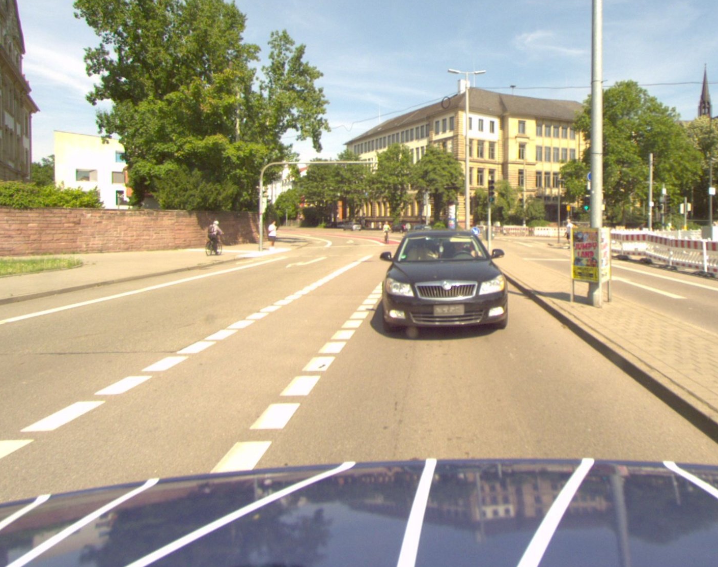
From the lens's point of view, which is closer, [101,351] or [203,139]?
[101,351]

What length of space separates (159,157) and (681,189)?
196 ft

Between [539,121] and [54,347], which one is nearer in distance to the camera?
[54,347]

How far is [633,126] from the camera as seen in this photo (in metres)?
52.3

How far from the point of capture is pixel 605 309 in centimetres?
738

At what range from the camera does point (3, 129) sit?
4397 centimetres

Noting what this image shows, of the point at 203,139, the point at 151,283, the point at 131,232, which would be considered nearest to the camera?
the point at 151,283

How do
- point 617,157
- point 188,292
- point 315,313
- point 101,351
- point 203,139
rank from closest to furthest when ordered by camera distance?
point 101,351
point 315,313
point 188,292
point 203,139
point 617,157

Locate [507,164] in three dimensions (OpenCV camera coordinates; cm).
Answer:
(2486, -1949, 7185)

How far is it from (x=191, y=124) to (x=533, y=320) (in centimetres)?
2824

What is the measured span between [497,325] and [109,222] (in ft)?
80.3

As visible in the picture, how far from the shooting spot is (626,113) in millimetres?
56037

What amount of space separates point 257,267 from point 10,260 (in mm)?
8970

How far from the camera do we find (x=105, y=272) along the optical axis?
56.8ft

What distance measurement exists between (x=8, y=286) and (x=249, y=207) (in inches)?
1092

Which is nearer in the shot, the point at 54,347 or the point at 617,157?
the point at 54,347

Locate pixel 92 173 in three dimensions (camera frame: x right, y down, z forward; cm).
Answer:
(-4091, -1776, 7917)

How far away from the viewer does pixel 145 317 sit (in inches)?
380

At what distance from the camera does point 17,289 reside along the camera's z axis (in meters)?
13.3

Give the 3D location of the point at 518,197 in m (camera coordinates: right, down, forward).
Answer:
(23.82, -12.58, 64.81)

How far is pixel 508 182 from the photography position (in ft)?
217

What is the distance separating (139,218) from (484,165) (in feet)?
187

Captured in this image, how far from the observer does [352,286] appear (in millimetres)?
12774
